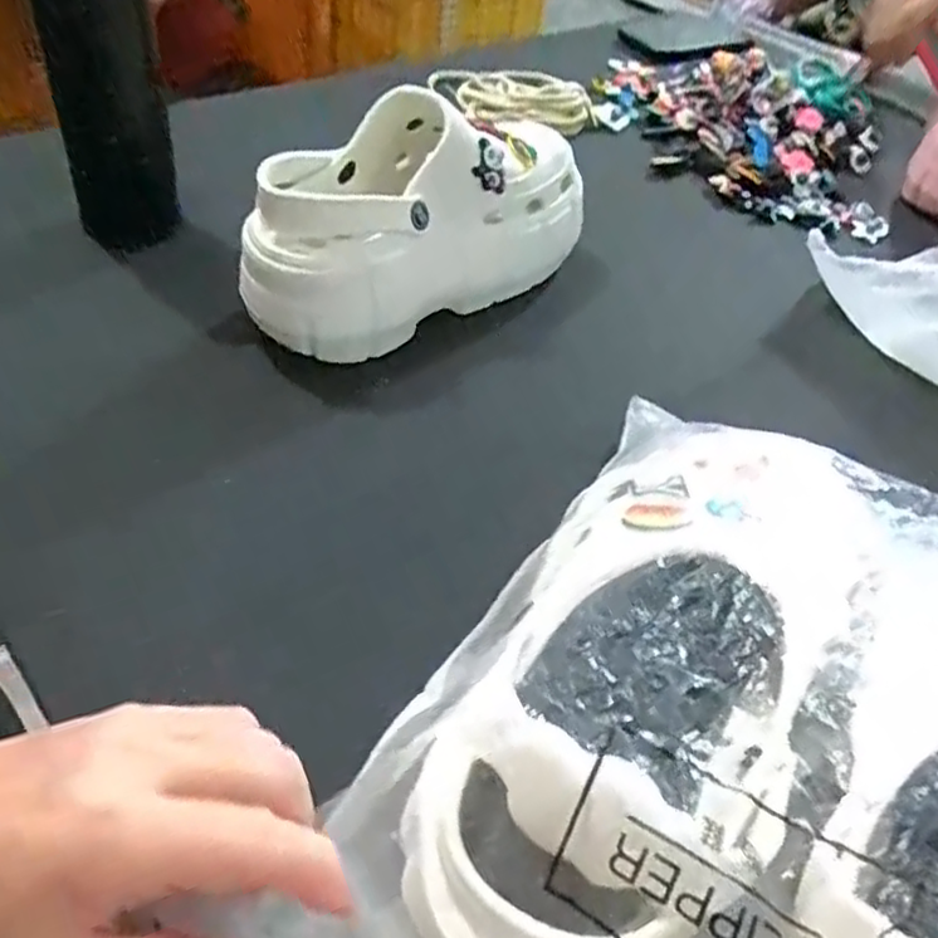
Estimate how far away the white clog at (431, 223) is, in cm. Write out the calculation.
Edge pixels: (238, 290), (569, 143)
Physical size ≈ 22.4 cm
Size in pixels = sqrt((569 - 238)^2 + (290 - 143)^2) = 362 px
Focal length ≈ 820 px
Distance from the camera = focal length * physical size / size in pixels = 820 * 22.4 / 362 = 50.7 cm
